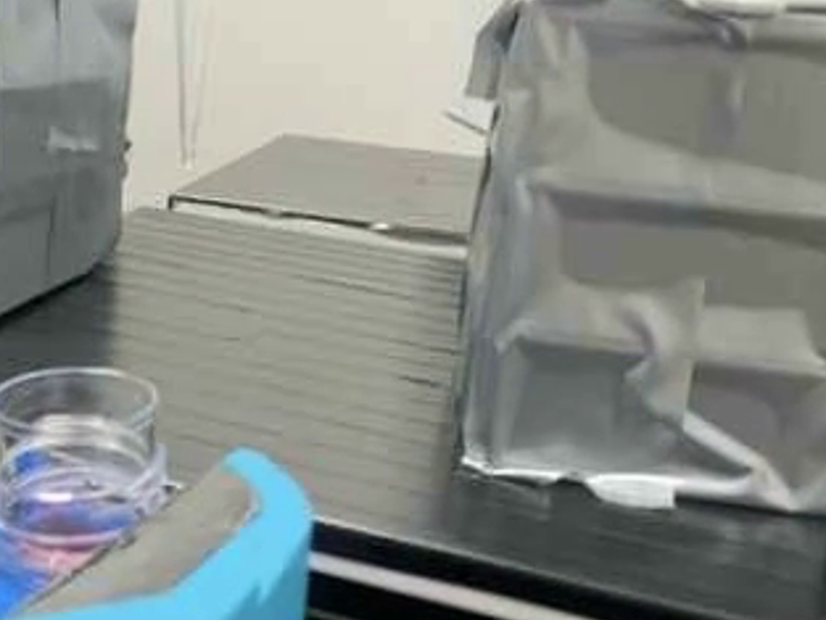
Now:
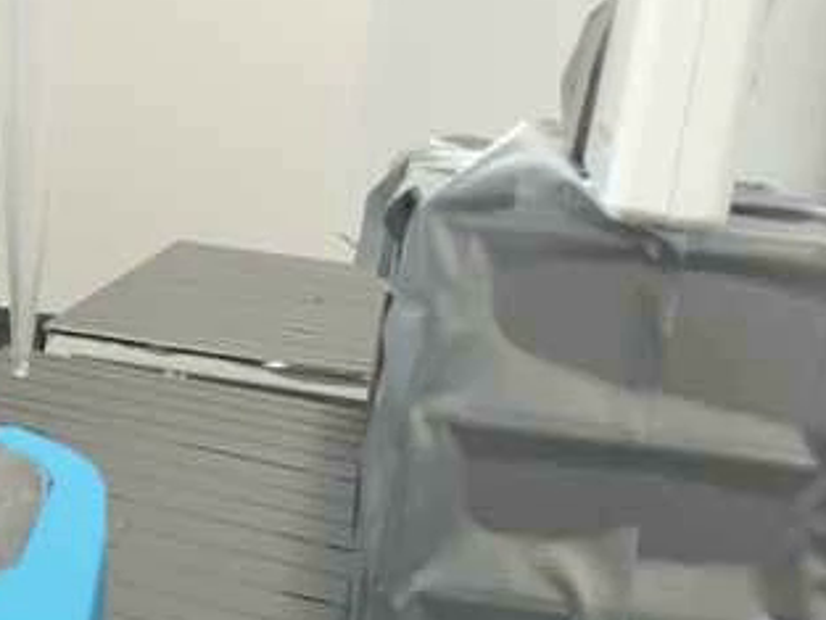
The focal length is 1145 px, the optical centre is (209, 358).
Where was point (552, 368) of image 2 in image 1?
[636, 141]
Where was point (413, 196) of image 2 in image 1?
[519, 4]
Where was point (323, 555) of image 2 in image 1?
[433, 355]
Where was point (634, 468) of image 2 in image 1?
[703, 226]
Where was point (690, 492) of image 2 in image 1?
[750, 246]
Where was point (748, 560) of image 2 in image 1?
[798, 304]
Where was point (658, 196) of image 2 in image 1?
out of view
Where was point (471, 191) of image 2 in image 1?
out of view
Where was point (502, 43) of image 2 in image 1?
out of view
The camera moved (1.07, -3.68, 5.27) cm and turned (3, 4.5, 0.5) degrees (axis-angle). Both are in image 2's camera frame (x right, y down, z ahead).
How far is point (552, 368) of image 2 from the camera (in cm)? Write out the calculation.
In image 1: (636, 141)
Lens distortion: small
With the camera's turn undone = (636, 141) rotated by (-3, -4.5, -0.5) degrees = (532, 204)
Parallax in y = 204 - 368 = -164 px
Pixels from centre = 204 - 358 = -154 px
Depth = (focal length * move down - pixels from centre * move ahead) / parallax = (1145 * (-3.68) - (-154) * 5.27) / (-164) = (-4213.6 - (-811.58)) / (-164) = -3402.02 / (-164) = 20.7 cm
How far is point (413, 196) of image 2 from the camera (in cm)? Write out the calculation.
In image 1: (519, 4)
Lens distortion: small
With the camera's turn undone = (519, 4) rotated by (-3, -4.5, -0.5) degrees = (418, 72)
Parallax in y = 72 - 196 = -124 px
Pixels from centre = 72 - 358 = -286 px
Depth = (focal length * move down - pixels from centre * move ahead) / parallax = (1145 * (-3.68) - (-286) * 5.27) / (-124) = (-4213.6 - (-1507.22)) / (-124) = -2706.38 / (-124) = 21.8 cm
